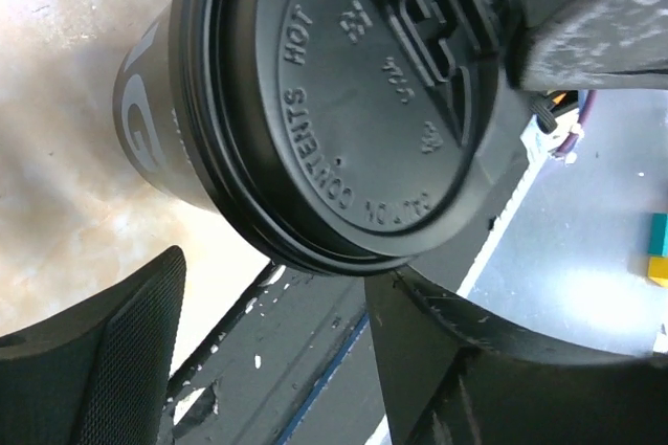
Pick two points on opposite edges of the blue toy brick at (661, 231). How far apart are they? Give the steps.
Physical span ≈ 5.0 cm
Opposite edges: (659, 255), (663, 214)
Span in pixels = √((663 - 659)² + (255 - 214)²) = 41 px
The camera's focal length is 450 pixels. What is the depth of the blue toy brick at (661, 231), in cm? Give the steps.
Distance from the camera = focal length · physical span / span in pixels = 450 · 5.0 / 41 = 54.9 cm
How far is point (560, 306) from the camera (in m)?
0.390
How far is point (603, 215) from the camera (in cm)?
44.1
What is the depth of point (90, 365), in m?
0.073
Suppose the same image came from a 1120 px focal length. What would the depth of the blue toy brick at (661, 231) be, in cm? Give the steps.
Distance from the camera = focal length · physical span / span in pixels = 1120 · 5.0 / 41 = 136.6 cm
